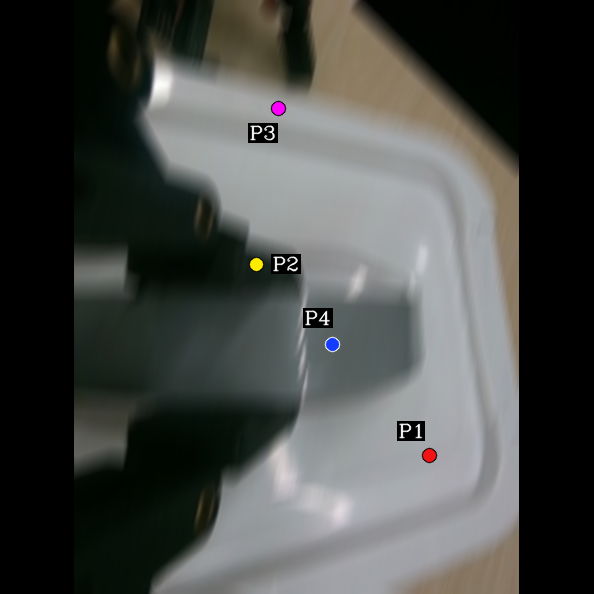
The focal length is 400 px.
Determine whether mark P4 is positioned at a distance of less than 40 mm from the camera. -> nope
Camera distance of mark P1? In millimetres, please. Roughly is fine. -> 147 mm
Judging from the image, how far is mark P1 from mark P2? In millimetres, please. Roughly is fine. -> 109 mm
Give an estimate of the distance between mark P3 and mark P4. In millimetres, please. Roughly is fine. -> 90 mm
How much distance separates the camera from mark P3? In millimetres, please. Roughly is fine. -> 138 mm
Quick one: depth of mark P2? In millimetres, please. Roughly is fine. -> 80 mm
